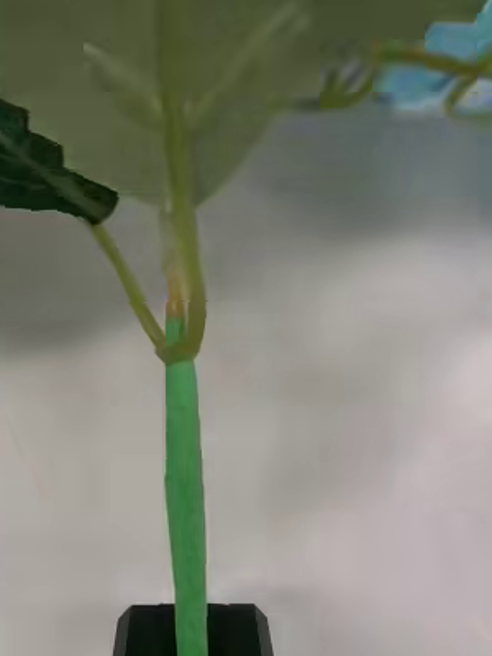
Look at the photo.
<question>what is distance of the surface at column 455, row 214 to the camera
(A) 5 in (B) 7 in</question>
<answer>(A)</answer>
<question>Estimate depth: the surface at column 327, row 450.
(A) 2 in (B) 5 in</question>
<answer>(B)</answer>
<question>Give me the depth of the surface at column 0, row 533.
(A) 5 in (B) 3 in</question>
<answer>(A)</answer>
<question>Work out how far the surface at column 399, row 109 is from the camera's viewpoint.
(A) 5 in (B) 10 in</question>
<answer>(A)</answer>
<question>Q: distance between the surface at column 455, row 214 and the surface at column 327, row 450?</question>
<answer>2 in</answer>
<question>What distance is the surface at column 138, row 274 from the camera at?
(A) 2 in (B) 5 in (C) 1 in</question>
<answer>(B)</answer>
